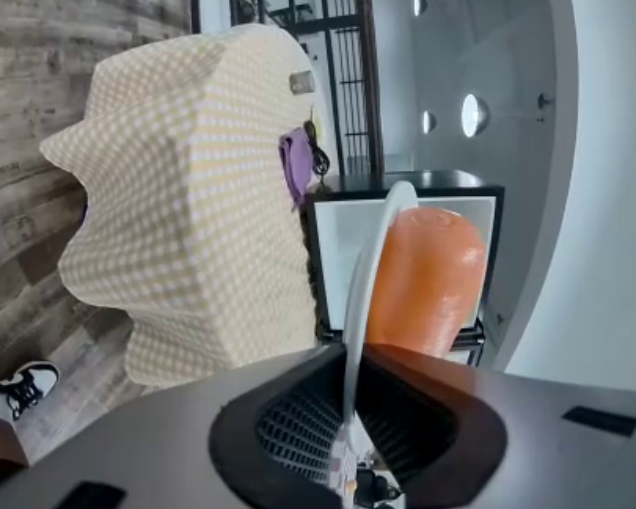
### Give a pixel on the orange food, and its distance along the optical axis in centimetres.
column 429, row 281, 9.2 centimeters

### Given 54 centimeters, is point column 222, row 167 nearer the camera than that? Reply YES or NO.
YES

### i need the depth for point column 181, row 69
Answer in a sentence.
It's about 25.2 centimeters away.

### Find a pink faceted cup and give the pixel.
This image doesn't seem to have a pink faceted cup in it.

